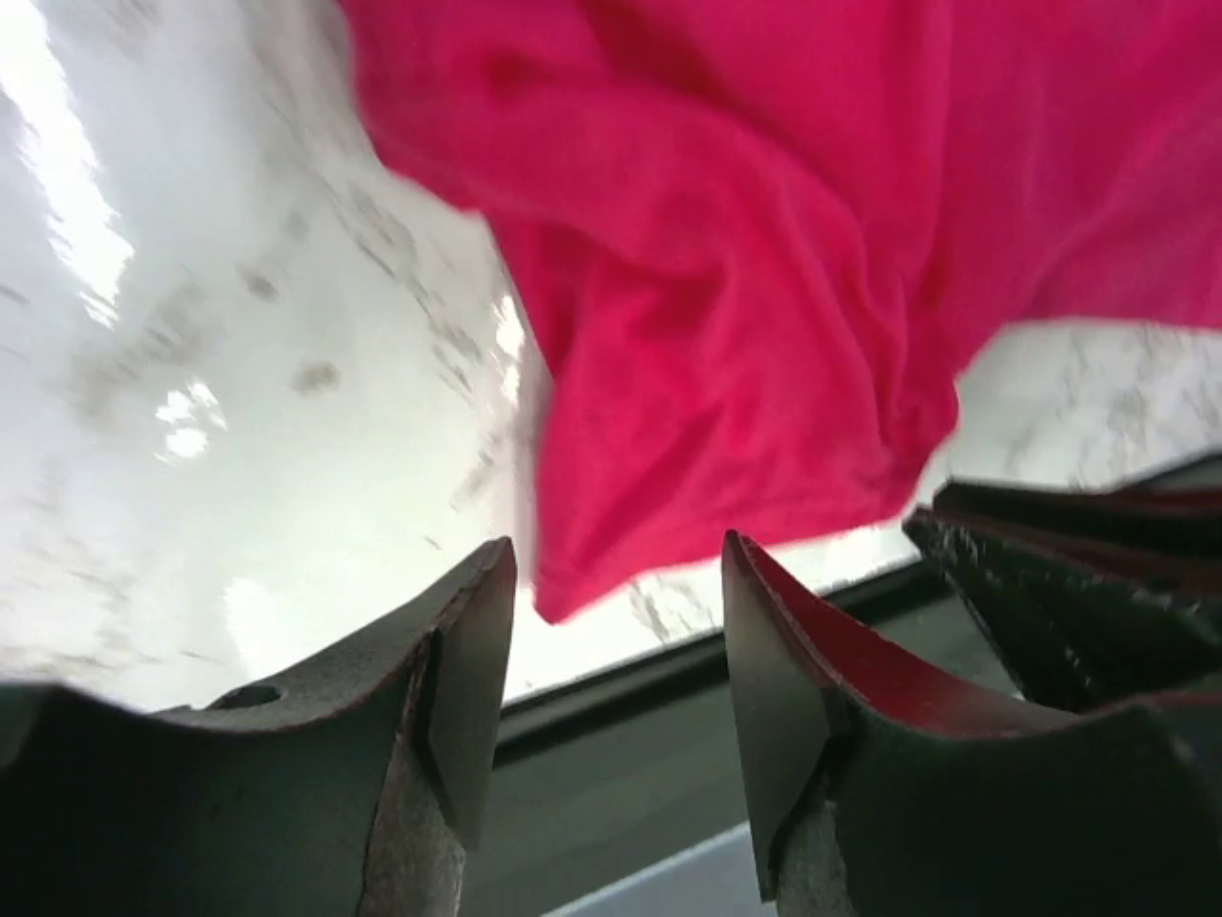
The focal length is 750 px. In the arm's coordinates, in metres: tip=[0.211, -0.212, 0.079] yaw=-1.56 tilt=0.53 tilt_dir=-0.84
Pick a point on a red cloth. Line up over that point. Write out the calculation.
Red cloth: pixel (770, 214)
Where the gripper would land: (509, 406)
Gap right in the picture ≈ 0.067 m
Gap up in the picture ≈ 0.049 m
Picture right, in the arm's axes = (cos(yaw), sin(yaw)) = (cos(-1.56), sin(-1.56)) = (0.011, -1.000)
Picture up, in the arm's axes = (-sin(yaw), cos(yaw)) = (1.000, 0.011)
Move = gap right * picture right + gap up * picture up = 0.067 * (0.011, -1.000) + 0.049 * (1.000, 0.011) = (0.050, -0.066) m
New position = tip + move = (0.211, -0.212) + (0.050, -0.066) = (0.261, -0.278) m
Distance to move = sqrt(0.050^2 + (-0.066)^2) = 0.083 m
Lined up before moving (within 0.02 m)? 0.083 >= 0.02, so no
